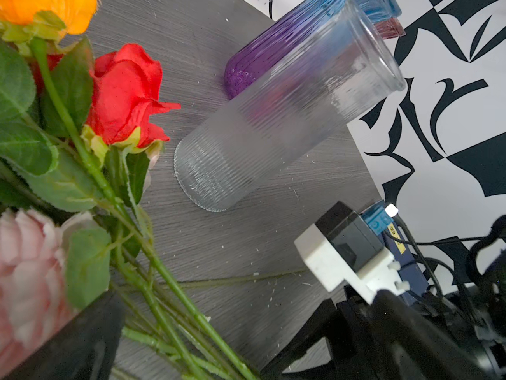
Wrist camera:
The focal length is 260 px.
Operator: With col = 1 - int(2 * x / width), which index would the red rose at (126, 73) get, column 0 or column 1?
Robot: column 1
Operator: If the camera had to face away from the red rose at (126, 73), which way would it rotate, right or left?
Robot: right
